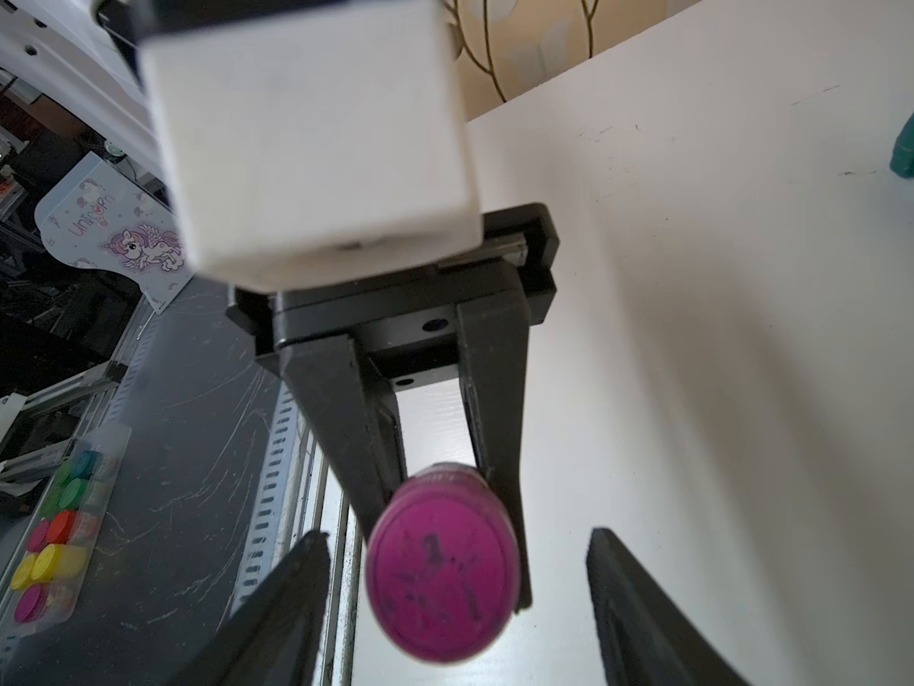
Question: Report fingertip-to-lid at (443, 587) range.
Answer: about 0.5 in

